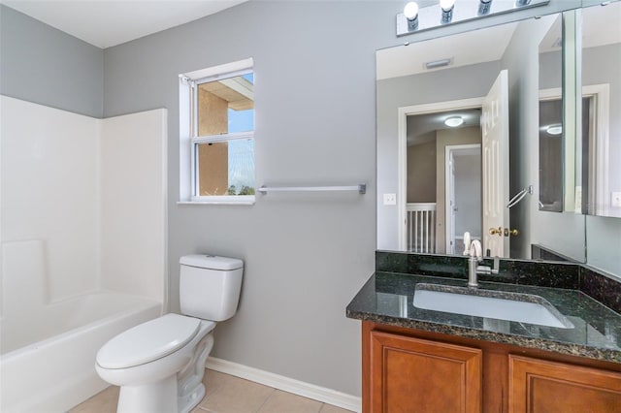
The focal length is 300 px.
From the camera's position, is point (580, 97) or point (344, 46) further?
point (344, 46)

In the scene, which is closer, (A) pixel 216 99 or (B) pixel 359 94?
(B) pixel 359 94

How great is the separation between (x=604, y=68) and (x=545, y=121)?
26cm

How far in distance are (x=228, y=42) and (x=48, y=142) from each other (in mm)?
1508

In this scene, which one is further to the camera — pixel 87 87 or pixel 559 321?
pixel 87 87

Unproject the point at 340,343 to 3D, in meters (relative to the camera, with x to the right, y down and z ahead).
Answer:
(0.17, 0.78, 1.69)

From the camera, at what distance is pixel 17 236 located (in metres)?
2.01

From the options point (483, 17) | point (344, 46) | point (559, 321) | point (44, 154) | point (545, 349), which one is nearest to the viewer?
point (545, 349)

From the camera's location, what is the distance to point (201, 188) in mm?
2281

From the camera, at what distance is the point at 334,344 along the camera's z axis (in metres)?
1.71

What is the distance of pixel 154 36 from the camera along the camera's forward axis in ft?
7.37

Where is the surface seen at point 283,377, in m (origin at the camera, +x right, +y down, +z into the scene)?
(-0.17, 1.06, 1.84)

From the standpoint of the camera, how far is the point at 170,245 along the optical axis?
2193mm

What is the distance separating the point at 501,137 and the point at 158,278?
2350mm

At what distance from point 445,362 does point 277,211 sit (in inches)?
47.3

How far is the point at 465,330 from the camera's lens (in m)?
0.85

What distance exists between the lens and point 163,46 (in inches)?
87.0

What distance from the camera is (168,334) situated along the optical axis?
153cm

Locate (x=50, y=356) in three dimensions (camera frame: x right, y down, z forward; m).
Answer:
(-1.35, 0.78, 1.55)

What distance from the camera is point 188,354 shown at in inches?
60.7

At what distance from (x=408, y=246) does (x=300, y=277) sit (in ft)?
2.17

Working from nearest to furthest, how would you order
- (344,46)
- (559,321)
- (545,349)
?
(545,349)
(559,321)
(344,46)

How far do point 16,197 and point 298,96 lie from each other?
6.61 ft
